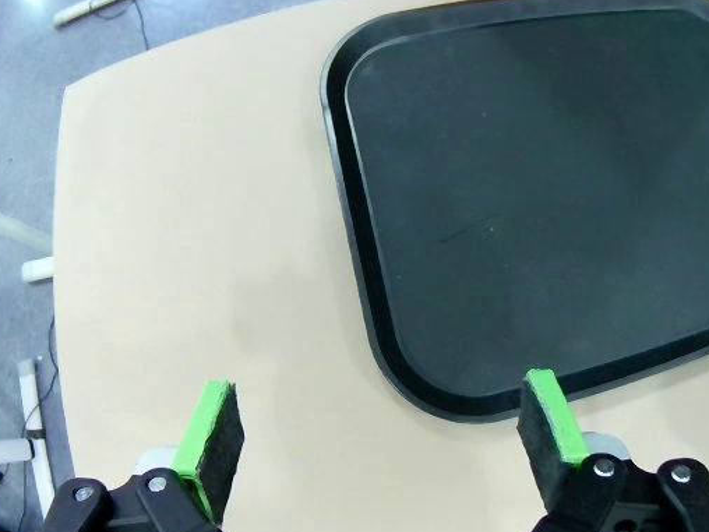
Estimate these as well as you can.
what depth is pixel (x=538, y=314) at
Answer in a sentence.
That's 271 millimetres.
How far away does pixel (x=83, y=331) sit from the point where this was shot? Tell me briefly.
Around 308 millimetres.
Give the depth of pixel (x=378, y=520) relative to the camera. Tell me briefly.
About 262 millimetres.
